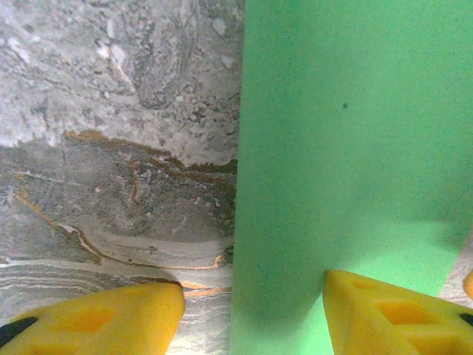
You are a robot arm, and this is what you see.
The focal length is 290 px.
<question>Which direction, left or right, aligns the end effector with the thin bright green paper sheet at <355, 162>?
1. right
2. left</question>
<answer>1</answer>
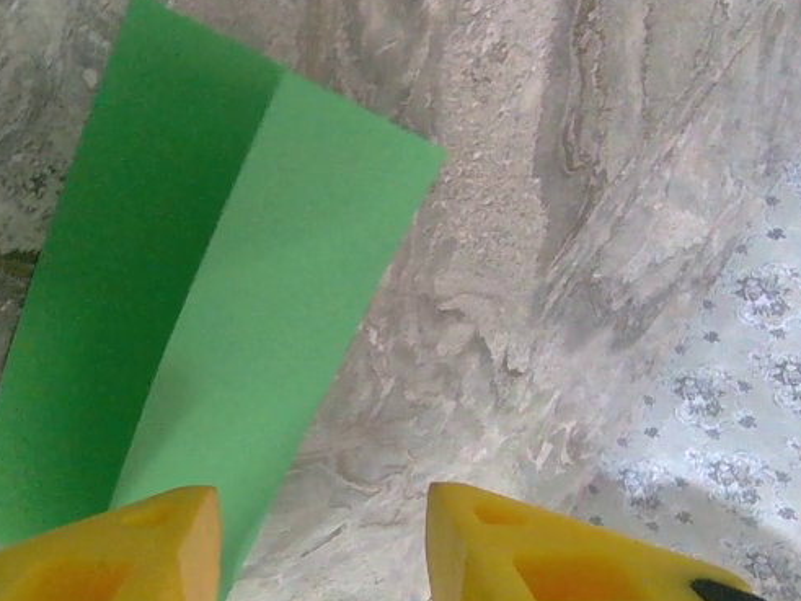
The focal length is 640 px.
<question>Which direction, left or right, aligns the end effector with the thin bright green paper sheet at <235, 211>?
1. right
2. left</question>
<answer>2</answer>
